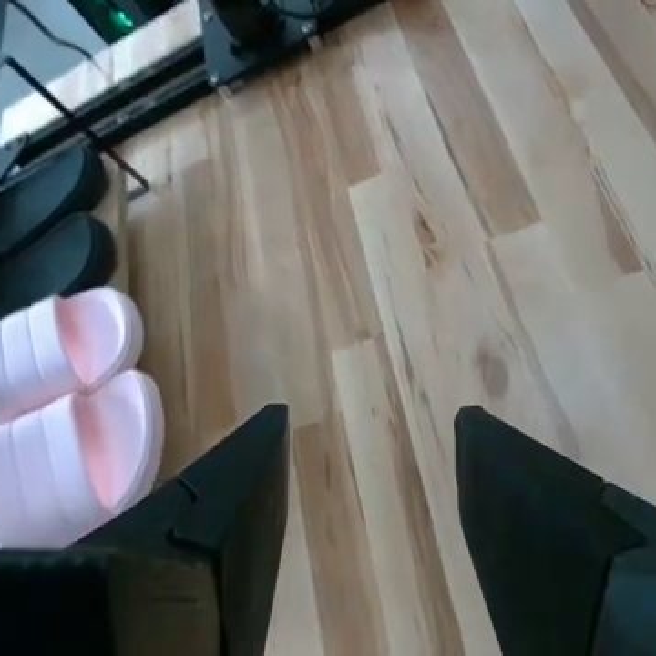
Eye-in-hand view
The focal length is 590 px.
Operator: In the photo, does the pink slide at (50, 352) appear to the left of the hand? True or false?
Robot: true
Operator: Along the tool's pointing axis, how far past the tip is the pink slide at (50, 352)? A rough figure will do.
Robot: It's 32 centimetres.
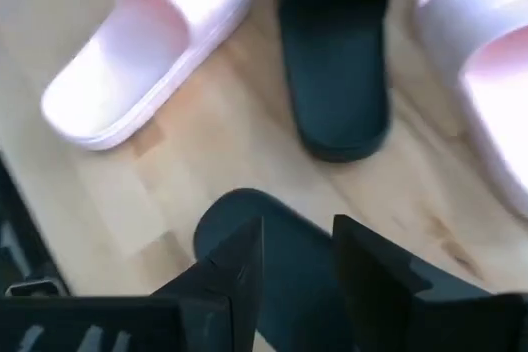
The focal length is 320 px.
Operator: In the photo, does the black slide at (330, 20) appear to the left of the hand? True or false?
Robot: false
Operator: Along the tool's pointing axis, how far past the tip is the black slide at (330, 20)? A rough figure will do.
Robot: It's 20 centimetres.
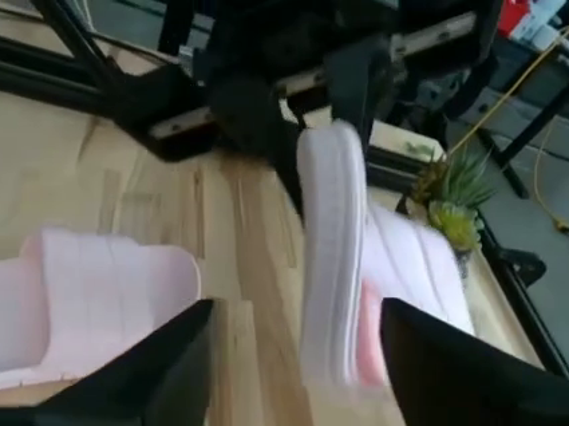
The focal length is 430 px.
Operator: In the photo, does the pink slide at (23, 320) appear to the left of the hand? True or false?
Robot: true
Operator: Along the tool's pointing axis, how far past the tip is the pink slide at (23, 320)? A rough figure will do.
Robot: It's 16 centimetres.
